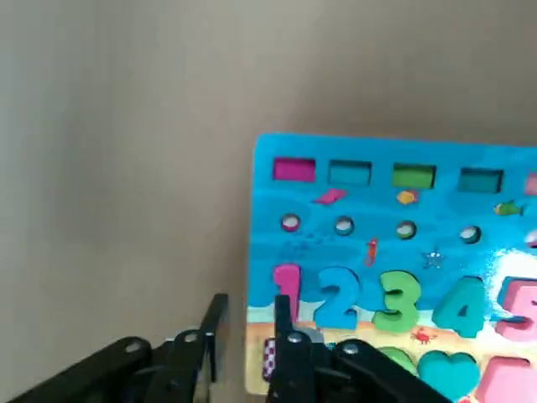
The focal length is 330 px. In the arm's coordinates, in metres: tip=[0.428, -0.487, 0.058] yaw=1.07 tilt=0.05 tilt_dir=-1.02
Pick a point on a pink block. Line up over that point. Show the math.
Pink block: at (521, 297)
Spot straight below the gripper: (259, 274)
Offset right in the image ≈ 0.157 m
Offset up in the image ≈ -0.011 m
Image right, in the arm's axes = (cos(yaw), sin(yaw)) = (cos(1.07), sin(1.07)) = (0.480, 0.877)
Image up, in the arm's axes = (-sin(yaw), cos(yaw)) = (-0.877, 0.480)
Move = offset right × image right + offset up × image up = 0.157 × (0.480, 0.877) + (-0.011) × (-0.877, 0.480) = (0.085, 0.132) m
Goal = tip + move = (0.428, -0.487) + (0.085, 0.132) = (0.513, -0.355) m
Distance to move = √(0.085² + 0.132²) = 0.157 m
Lined up to begin with (within 0.02 m)? 0.157 ≥ 0.02, so no
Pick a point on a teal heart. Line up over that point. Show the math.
Teal heart: at (454, 375)
Spot straight below the gripper: (259, 274)
Offset right in the image ≈ 0.122 m
Offset up in the image ≈ -0.064 m
Image right, in the arm's axes = (cos(yaw), sin(yaw)) = (cos(1.07), sin(1.07)) = (0.480, 0.877)
Image up, in the arm's axes = (-sin(yaw), cos(yaw)) = (-0.877, 0.480)
Move = offset right × image right + offset up × image up = 0.122 × (0.480, 0.877) + (-0.064) × (-0.877, 0.480) = (0.115, 0.076) m
Goal = tip + move = (0.428, -0.487) + (0.115, 0.076) = (0.543, -0.411) m
Distance to move = √(0.115² + 0.076²) = 0.138 m
Lined up to begin with (within 0.02 m)? 0.138 ≥ 0.02, so no
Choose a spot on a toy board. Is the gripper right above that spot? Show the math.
Toy board: at (398, 243)
Spot straight below the gripper: (259, 274)
Offset right in the image ≈ 0.083 m
Offset up in the image ≈ 0.021 m
Image right, in the arm's axes = (cos(yaw), sin(yaw)) = (cos(1.07), sin(1.07)) = (0.480, 0.877)
Image up, in the arm's axes = (-sin(yaw), cos(yaw)) = (-0.877, 0.480)
Move = offset right × image right + offset up × image up = 0.083 × (0.480, 0.877) + 0.021 × (-0.877, 0.480) = (0.021, 0.083) m
Goal = tip + move = (0.428, -0.487) + (0.021, 0.083) = (0.449, -0.404) m
Distance to move = √(0.021² + 0.083²) = 0.086 m
Lined up (within 0.02 m)? 0.086 ≥ 0.02, so no
